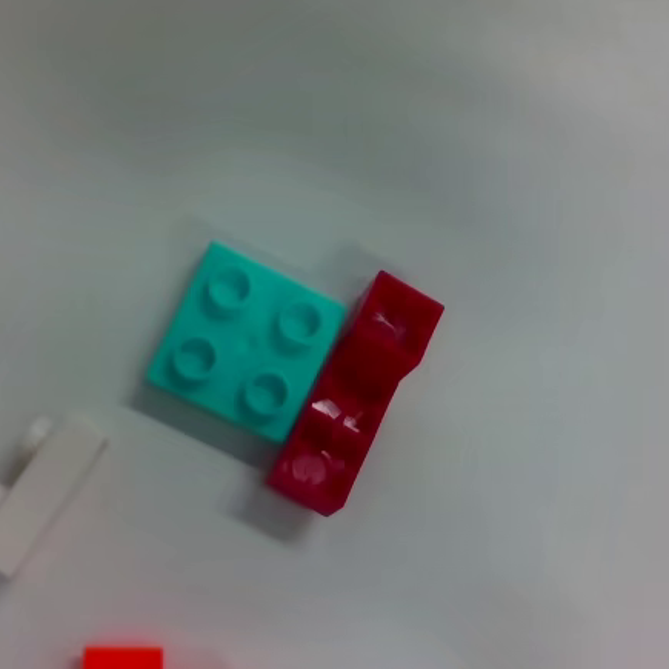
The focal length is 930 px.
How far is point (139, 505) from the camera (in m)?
0.192
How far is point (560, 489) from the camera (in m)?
0.200
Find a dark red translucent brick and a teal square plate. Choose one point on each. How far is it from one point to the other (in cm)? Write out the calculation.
Dark red translucent brick: pixel (352, 392), depth ≈ 19.0 cm
Teal square plate: pixel (245, 340), depth ≈ 18.7 cm
Difference across the image ≈ 2.4 cm
Depth difference = 19.0 − 18.7 = 0.3 cm
Total distance = √(difference across the image² + depth difference²) = √(2.4² + 0.3²) = 2.4 cm
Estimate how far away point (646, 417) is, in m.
0.203
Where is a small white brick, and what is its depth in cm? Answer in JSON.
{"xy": [37, 494], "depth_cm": 17.7}
